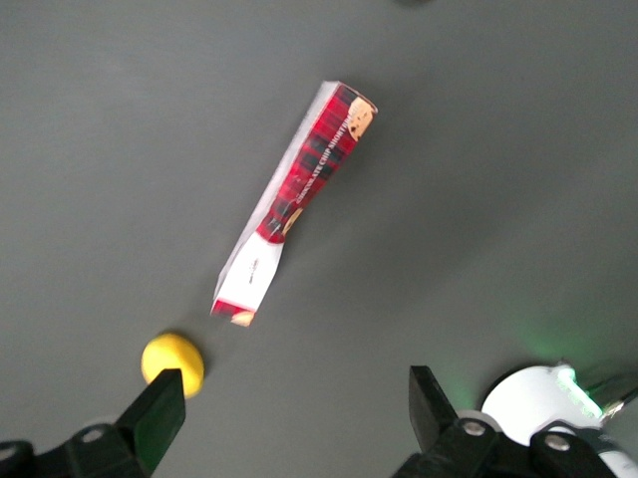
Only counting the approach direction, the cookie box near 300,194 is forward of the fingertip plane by 0.22 m.
